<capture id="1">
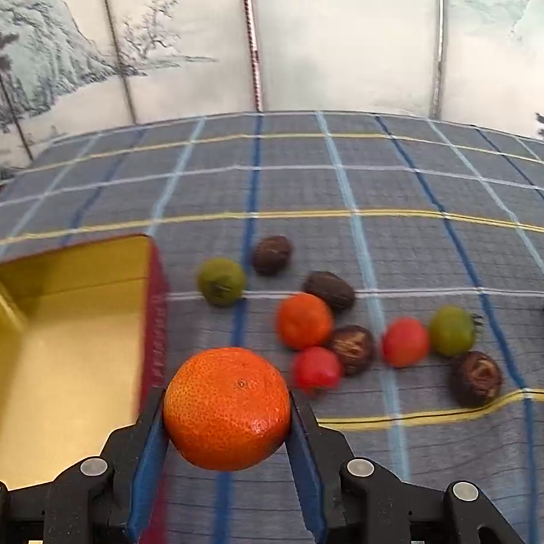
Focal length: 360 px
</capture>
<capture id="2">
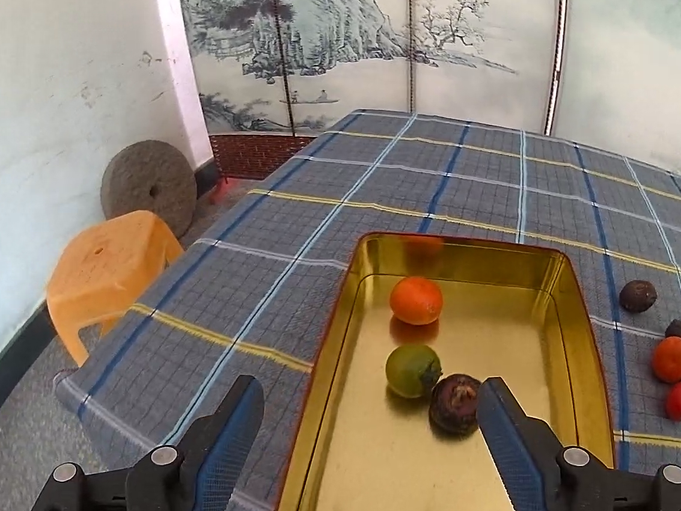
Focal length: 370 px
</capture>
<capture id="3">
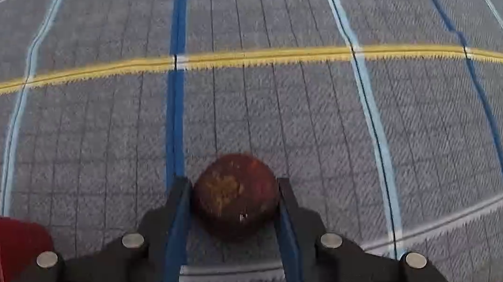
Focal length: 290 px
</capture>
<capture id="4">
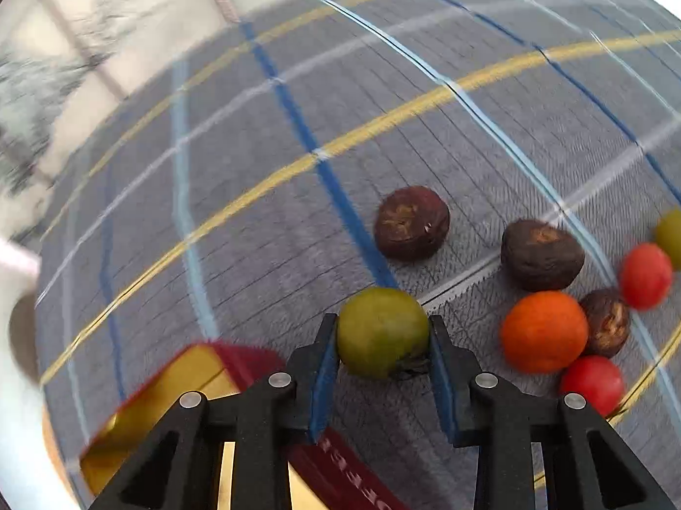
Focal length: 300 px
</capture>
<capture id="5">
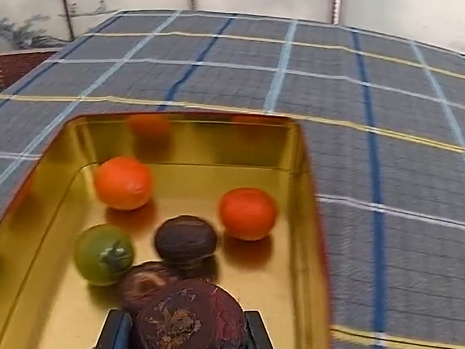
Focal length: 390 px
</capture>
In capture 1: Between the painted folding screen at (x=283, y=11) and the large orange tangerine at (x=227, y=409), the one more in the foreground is the large orange tangerine.
